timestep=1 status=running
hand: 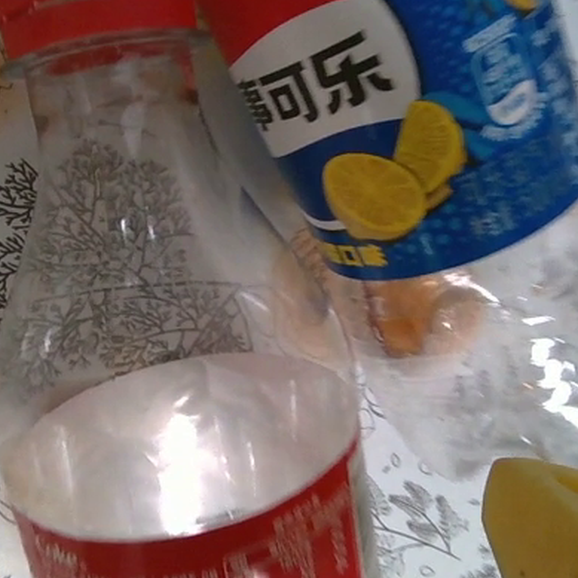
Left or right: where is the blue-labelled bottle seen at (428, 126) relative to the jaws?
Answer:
right
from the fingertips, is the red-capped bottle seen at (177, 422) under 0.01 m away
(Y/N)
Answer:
N
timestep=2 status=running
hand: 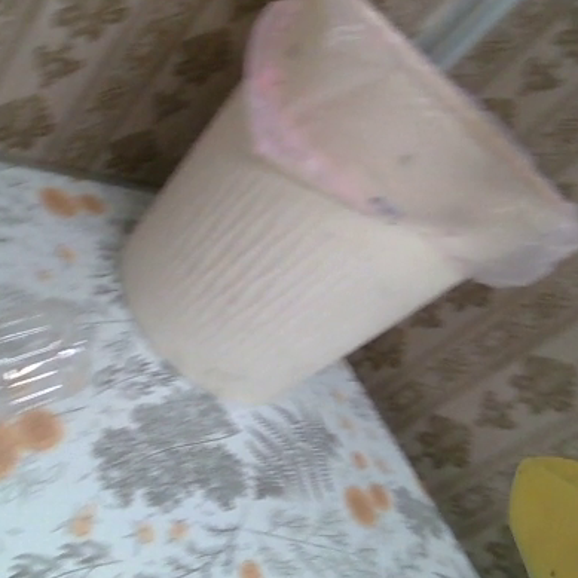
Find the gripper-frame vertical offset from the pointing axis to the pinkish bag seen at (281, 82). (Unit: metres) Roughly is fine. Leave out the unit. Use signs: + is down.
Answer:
-0.02
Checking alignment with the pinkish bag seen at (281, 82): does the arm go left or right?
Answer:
right
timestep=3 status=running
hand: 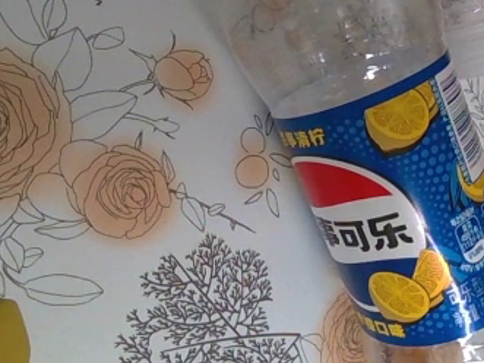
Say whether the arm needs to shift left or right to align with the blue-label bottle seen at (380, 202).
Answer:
right
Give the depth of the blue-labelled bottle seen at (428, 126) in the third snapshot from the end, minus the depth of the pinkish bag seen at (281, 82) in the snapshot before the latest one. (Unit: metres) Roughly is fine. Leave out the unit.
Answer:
-0.28
